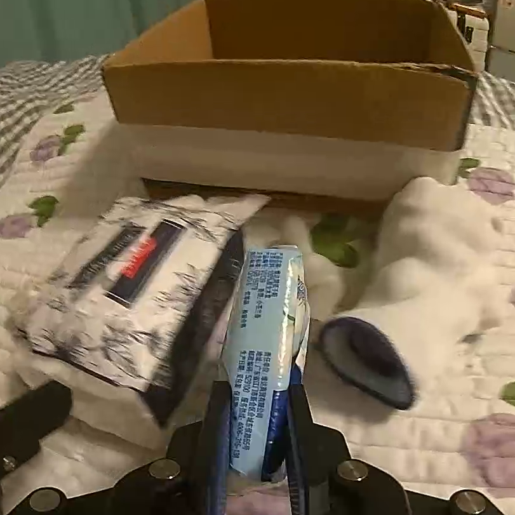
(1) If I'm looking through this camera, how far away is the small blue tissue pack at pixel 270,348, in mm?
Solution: Looks like 110 mm.
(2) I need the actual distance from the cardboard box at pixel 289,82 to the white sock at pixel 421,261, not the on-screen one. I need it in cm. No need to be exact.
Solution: Roughly 11 cm in a straight line.
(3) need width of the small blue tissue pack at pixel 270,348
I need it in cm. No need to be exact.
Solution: Something like 2 cm.
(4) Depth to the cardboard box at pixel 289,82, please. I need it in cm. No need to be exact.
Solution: Roughly 17 cm from the viewpoint.
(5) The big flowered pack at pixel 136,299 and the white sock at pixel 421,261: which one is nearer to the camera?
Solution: Closer: the big flowered pack
